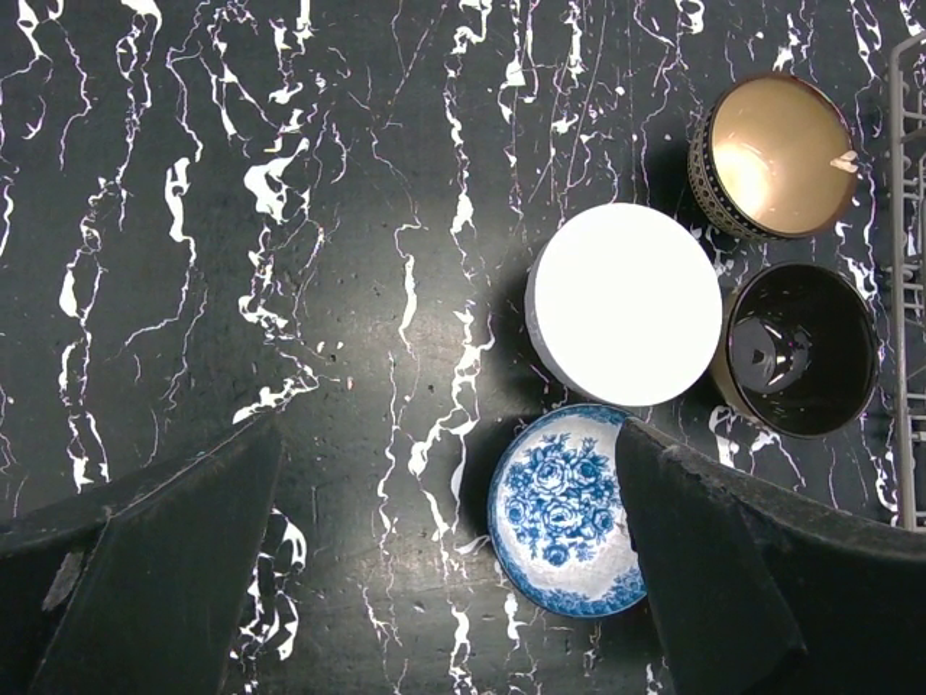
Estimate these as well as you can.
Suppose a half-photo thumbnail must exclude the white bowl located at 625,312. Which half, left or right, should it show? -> left
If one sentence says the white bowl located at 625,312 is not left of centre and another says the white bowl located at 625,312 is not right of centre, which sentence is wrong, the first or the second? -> the second
